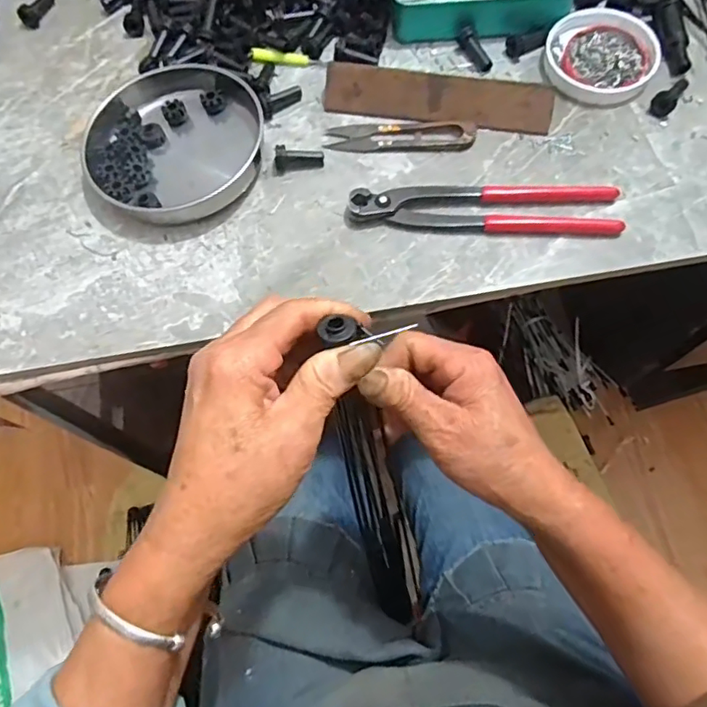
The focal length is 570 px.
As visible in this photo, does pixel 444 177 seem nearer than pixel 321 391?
No

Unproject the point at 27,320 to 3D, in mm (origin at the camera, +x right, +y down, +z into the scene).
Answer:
(-240, -24, 422)

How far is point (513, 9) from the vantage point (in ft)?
1.631

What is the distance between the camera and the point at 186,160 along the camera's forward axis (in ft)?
1.531

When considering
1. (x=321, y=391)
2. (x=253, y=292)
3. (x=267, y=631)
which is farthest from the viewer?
(x=267, y=631)

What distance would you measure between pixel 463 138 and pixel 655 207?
0.156 metres

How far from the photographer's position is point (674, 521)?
1120 millimetres

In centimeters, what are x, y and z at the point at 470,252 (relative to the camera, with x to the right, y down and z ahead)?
(8.7, -7.4, 42.3)

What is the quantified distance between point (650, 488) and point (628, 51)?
92.1 centimetres

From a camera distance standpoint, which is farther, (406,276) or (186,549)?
(406,276)

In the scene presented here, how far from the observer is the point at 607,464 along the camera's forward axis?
1.150m

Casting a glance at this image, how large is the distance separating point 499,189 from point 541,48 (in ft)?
0.516

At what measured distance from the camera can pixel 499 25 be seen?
505mm

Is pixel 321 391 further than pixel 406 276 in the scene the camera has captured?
No

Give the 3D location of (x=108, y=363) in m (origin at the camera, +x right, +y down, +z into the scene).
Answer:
(-0.176, 0.007, 0.413)

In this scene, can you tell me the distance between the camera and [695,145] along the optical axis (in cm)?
45.3

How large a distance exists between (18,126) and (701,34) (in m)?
0.594

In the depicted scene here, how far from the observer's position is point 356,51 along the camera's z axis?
493 millimetres

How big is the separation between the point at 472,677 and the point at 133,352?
1.120 ft

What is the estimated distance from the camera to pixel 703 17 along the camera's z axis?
1.653 feet

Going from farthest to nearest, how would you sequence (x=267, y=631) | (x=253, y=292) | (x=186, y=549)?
(x=267, y=631), (x=253, y=292), (x=186, y=549)

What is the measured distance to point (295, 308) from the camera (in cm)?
27.2

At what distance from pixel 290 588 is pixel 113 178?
0.365m
